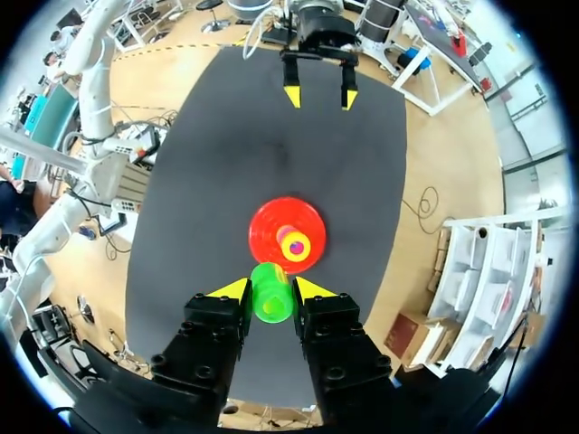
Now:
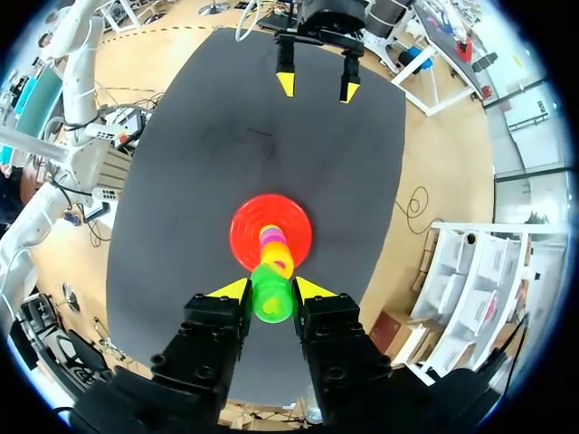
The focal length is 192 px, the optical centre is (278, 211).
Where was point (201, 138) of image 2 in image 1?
[217, 151]
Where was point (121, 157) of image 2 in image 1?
[138, 171]
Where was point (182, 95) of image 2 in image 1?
[195, 111]
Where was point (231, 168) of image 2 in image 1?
[247, 177]
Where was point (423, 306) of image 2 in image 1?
[440, 305]
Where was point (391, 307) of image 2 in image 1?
[407, 309]
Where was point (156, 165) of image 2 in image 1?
[175, 176]
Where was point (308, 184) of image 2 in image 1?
[319, 188]
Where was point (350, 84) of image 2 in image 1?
[349, 92]
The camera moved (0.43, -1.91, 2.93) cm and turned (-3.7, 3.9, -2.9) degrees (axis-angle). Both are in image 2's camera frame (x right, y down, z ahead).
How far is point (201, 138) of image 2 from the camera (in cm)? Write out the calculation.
Same point in image 1: (217, 151)
Lens distortion: too large to triangulate
Estimated depth ~ 39.4 cm
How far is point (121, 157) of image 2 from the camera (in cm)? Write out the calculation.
Same point in image 1: (138, 171)
Lens distortion: too large to triangulate
Estimated depth ~ 51.6 cm
